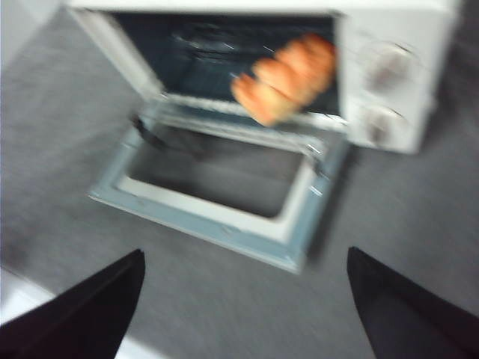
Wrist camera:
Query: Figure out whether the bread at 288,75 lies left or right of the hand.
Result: right
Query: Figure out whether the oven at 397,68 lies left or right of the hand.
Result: right
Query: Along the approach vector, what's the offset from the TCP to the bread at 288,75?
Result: 0.232m
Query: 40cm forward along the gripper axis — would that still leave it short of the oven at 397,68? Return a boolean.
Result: false
